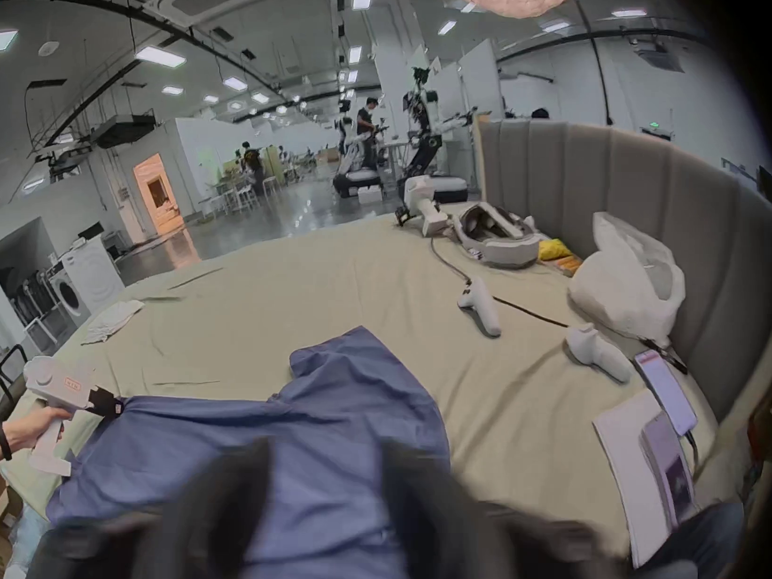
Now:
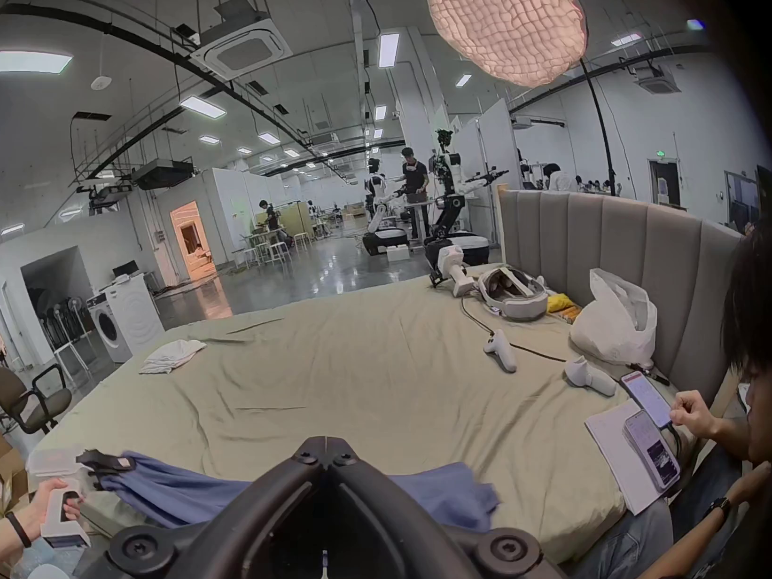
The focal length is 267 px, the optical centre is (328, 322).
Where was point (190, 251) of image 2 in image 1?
[158, 205]
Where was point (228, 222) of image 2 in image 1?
[193, 172]
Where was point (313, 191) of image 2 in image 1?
[285, 137]
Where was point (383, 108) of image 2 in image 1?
[358, 50]
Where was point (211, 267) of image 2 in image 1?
[180, 219]
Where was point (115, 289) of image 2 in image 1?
[72, 255]
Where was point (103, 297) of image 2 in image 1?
[60, 266]
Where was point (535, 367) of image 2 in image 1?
[526, 331]
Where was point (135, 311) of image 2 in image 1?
[94, 275]
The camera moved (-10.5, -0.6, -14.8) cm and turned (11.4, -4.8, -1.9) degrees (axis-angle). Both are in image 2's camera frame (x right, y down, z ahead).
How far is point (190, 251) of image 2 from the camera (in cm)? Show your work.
Same point in image 1: (158, 205)
Lens distortion: too large to triangulate
Estimated depth: about 745.6 cm
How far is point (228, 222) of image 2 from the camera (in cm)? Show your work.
Same point in image 1: (193, 172)
Lens distortion: too large to triangulate
Estimated depth: about 684.0 cm
